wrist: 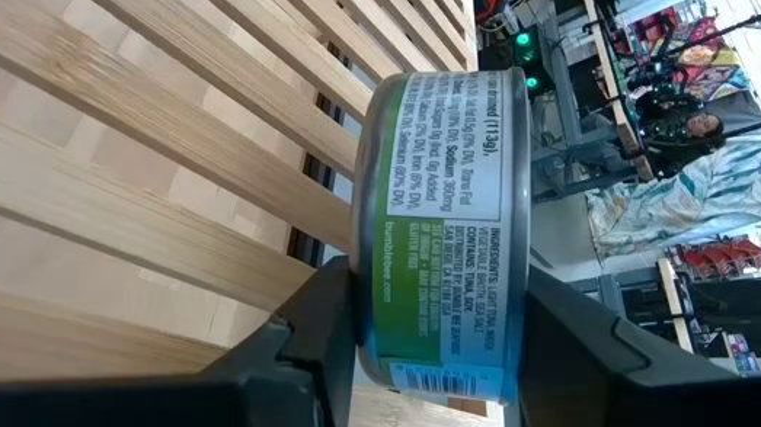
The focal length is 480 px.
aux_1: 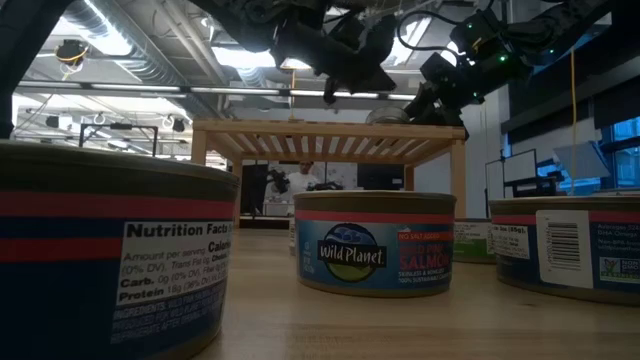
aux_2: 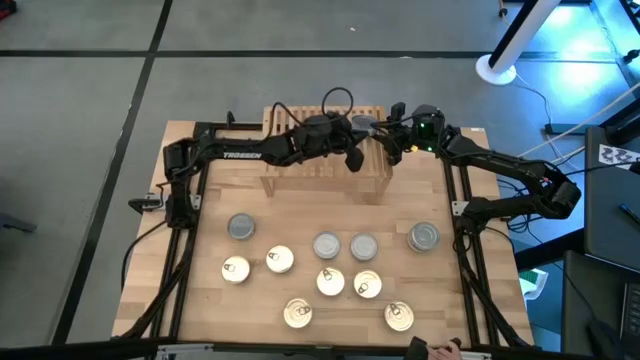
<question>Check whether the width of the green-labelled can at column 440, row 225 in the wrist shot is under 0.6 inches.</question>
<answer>nope</answer>
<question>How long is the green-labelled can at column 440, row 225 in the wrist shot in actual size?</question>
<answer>2.7 inches</answer>
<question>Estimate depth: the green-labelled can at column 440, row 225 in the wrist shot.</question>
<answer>3.5 inches</answer>
